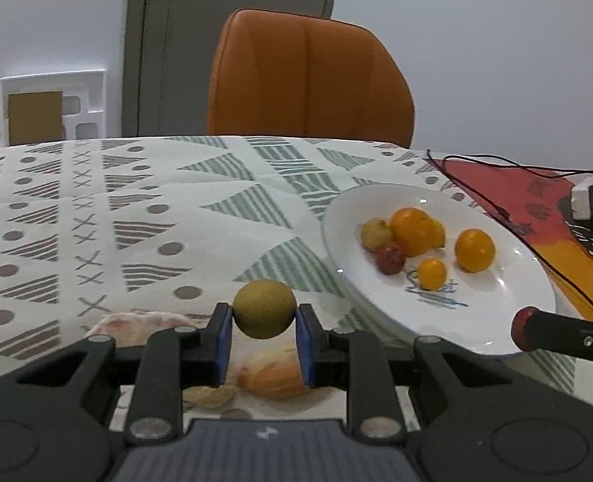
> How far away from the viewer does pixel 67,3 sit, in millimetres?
about 1106 millimetres
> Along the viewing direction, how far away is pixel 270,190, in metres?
about 0.377 metres
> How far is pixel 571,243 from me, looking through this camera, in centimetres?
about 45.9 centimetres
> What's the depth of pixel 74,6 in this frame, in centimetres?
about 112.2 centimetres
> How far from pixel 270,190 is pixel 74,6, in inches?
about 54.6 inches
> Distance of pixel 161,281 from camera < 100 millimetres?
no
